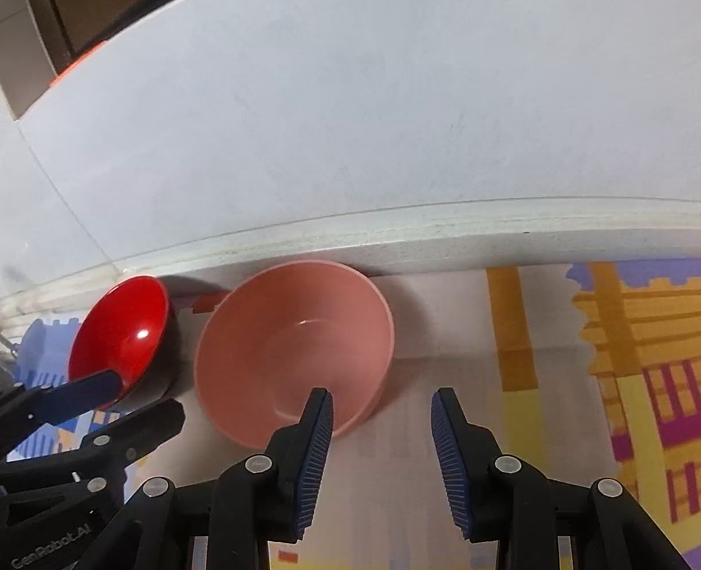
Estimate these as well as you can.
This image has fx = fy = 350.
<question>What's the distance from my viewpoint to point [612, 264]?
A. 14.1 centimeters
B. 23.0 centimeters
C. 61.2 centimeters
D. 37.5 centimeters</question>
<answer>B. 23.0 centimeters</answer>
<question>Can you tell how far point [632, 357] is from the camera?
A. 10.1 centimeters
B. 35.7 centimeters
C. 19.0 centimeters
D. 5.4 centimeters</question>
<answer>C. 19.0 centimeters</answer>
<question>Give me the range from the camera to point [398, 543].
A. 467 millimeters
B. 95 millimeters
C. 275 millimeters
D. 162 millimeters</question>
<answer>D. 162 millimeters</answer>
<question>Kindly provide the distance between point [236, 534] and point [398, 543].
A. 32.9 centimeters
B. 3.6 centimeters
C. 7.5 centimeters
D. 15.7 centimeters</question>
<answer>D. 15.7 centimeters</answer>
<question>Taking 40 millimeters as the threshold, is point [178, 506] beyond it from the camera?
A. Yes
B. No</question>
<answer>A. Yes</answer>
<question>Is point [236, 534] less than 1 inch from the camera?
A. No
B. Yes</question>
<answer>A. No</answer>
